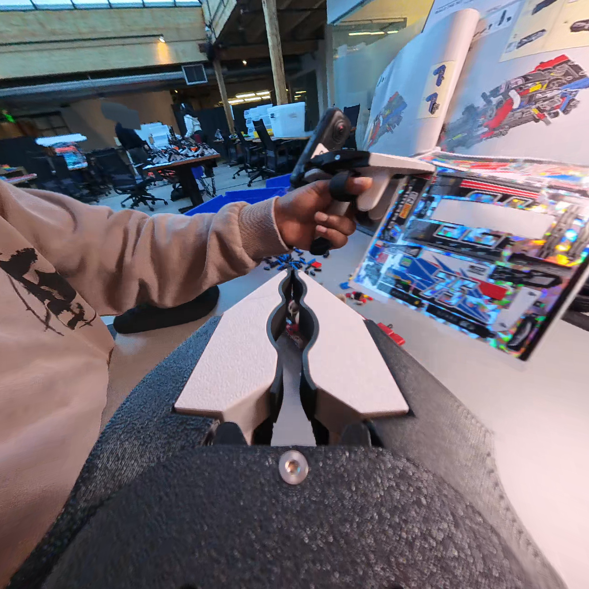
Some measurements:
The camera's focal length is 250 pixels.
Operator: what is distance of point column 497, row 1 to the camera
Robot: 0.326 meters
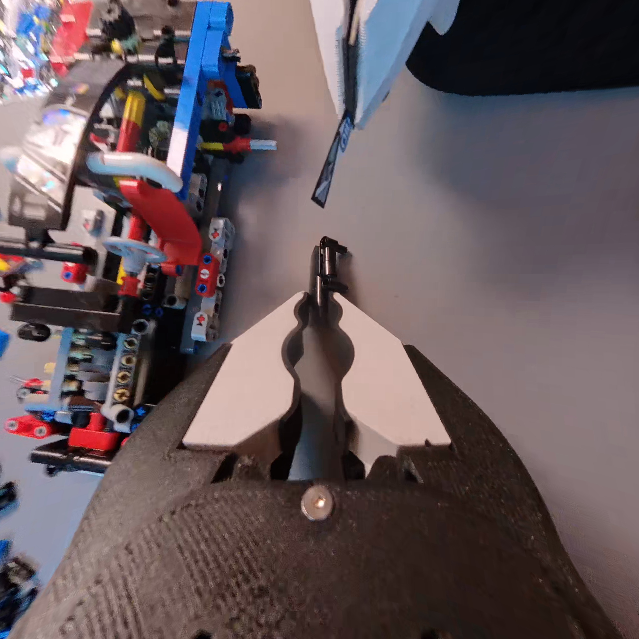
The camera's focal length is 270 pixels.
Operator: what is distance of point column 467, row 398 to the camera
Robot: 0.076 meters
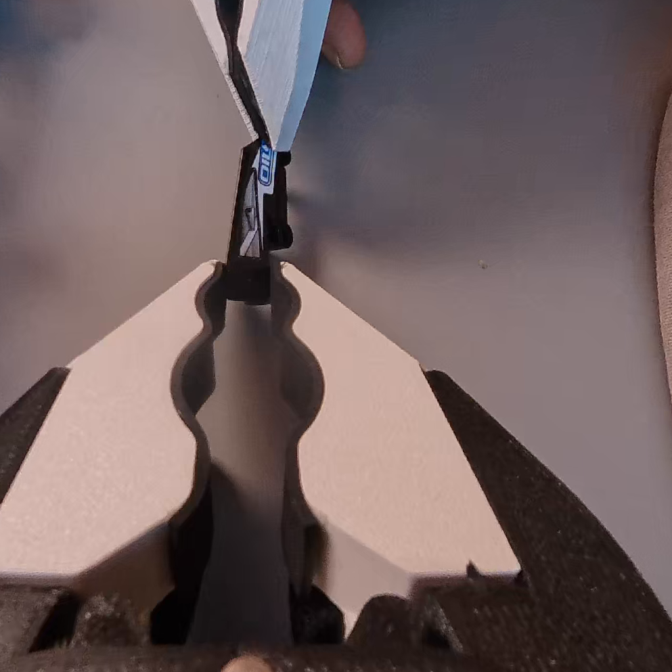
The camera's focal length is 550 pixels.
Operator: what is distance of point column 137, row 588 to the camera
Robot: 0.066 meters
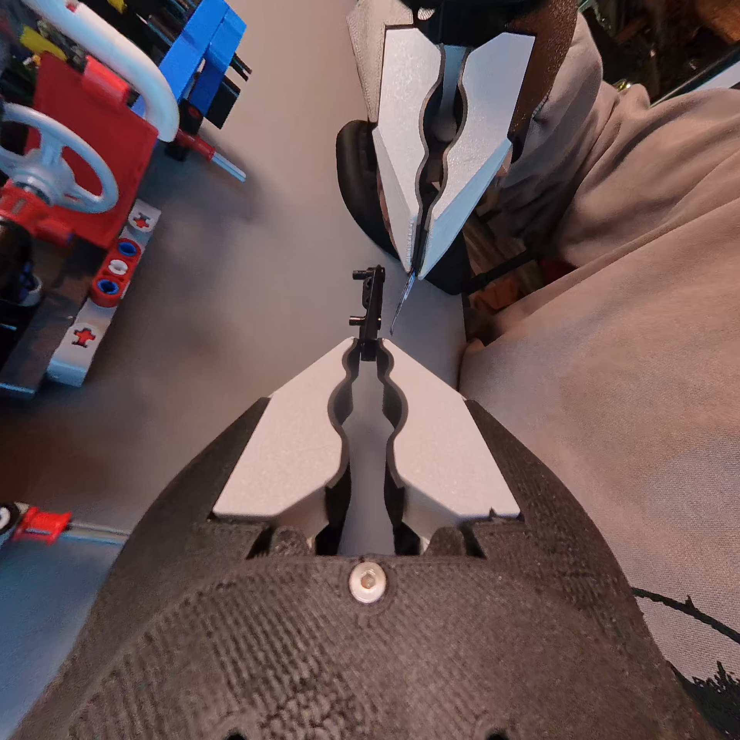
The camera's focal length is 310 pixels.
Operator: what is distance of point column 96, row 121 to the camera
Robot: 0.084 meters
